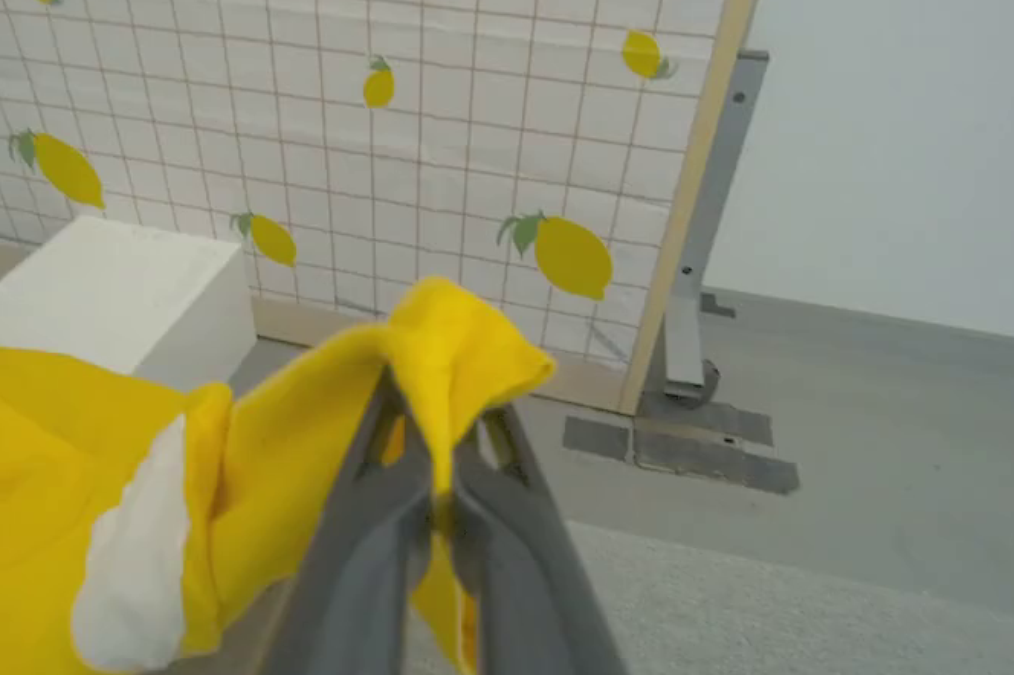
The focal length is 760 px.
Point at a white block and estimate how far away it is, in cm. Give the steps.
Pixel: (124, 298)
Edges: (10, 272), (253, 327)
Apparent size = sqrt((253 - 10)**2 + (327 - 272)**2) = 249 px
True size ~ 27.3 cm
Depth = focal length * true size / apparent size = 760 * 27.3 / 249 = 83.3 cm
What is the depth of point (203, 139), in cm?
80.1
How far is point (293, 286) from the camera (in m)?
0.891
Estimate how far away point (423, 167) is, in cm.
74.7
